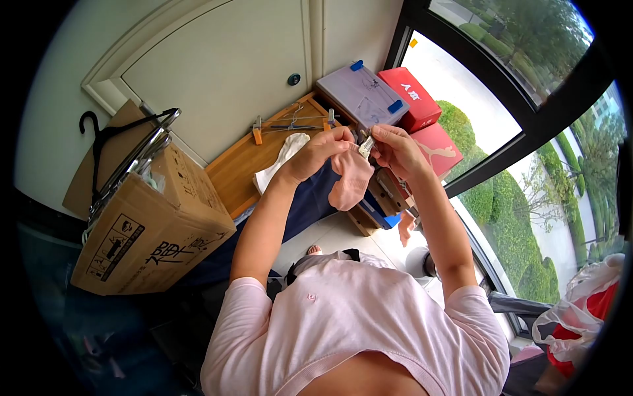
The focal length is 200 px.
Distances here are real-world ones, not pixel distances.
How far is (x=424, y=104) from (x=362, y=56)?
1.070ft

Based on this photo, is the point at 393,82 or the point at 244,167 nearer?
the point at 244,167

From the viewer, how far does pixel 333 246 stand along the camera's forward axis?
1.27m

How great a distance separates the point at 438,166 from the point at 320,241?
865mm

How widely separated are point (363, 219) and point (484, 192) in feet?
14.33

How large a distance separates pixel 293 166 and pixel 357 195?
127 millimetres

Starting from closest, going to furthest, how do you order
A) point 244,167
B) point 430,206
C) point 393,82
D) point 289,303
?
1. point 289,303
2. point 430,206
3. point 244,167
4. point 393,82

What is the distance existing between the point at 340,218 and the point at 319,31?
1058 millimetres

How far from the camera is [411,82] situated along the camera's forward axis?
0.73 meters

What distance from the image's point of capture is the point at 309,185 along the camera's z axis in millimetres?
715

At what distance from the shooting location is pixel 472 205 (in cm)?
377.3

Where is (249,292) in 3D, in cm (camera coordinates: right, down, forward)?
(-10.9, 15.1, 25.9)

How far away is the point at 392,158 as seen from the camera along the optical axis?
34.5 cm

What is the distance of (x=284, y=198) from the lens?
32.6 centimetres

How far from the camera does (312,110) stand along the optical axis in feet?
2.25

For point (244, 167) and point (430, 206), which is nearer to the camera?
point (430, 206)

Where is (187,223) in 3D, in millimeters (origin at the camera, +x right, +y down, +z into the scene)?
(-267, 65, 329)

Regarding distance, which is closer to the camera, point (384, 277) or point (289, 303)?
point (289, 303)

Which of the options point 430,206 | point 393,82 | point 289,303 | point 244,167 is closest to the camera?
point 289,303

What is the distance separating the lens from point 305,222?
1.09 metres

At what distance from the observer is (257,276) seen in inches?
12.28

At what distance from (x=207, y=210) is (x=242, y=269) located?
0.627 ft

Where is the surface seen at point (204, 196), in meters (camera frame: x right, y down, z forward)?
(-0.292, 0.016, 0.441)
